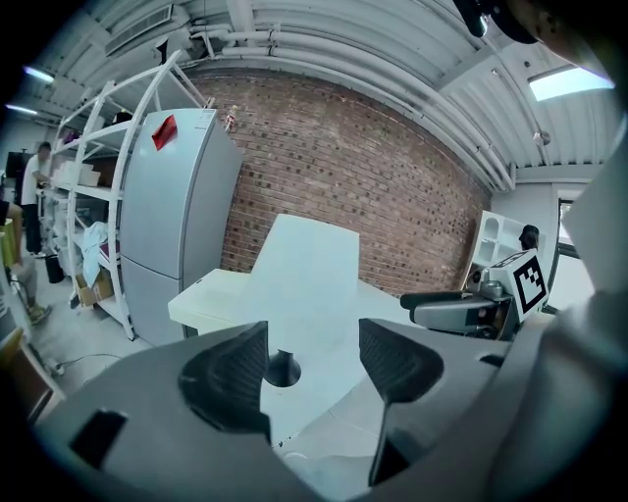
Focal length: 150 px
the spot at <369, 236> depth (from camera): 133 centimeters
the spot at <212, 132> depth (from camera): 52 centimeters
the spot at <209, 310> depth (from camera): 35 centimeters
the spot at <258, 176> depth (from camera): 111 centimeters
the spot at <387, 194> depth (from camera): 127 centimeters
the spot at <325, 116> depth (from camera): 107 centimeters
